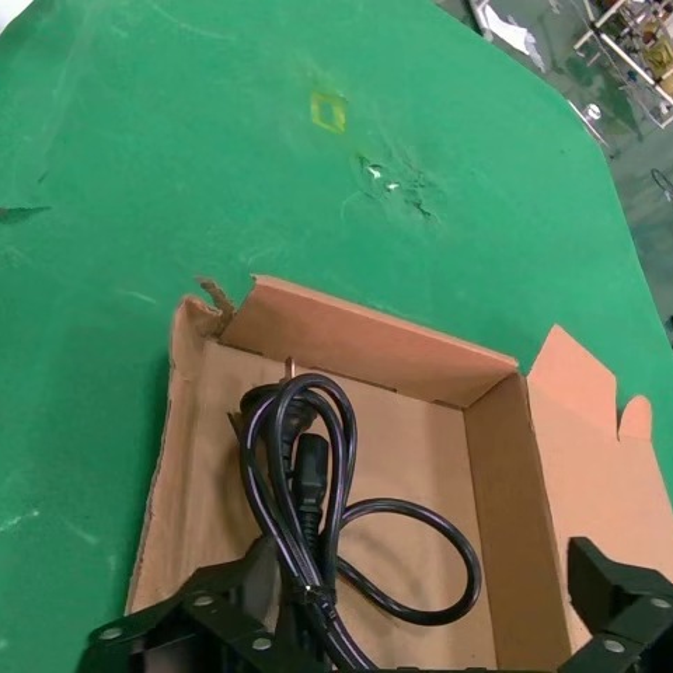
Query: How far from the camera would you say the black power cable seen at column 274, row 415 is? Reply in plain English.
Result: From where the picture was taken, the black power cable seen at column 274, row 415 is about 23.9 centimeters away.
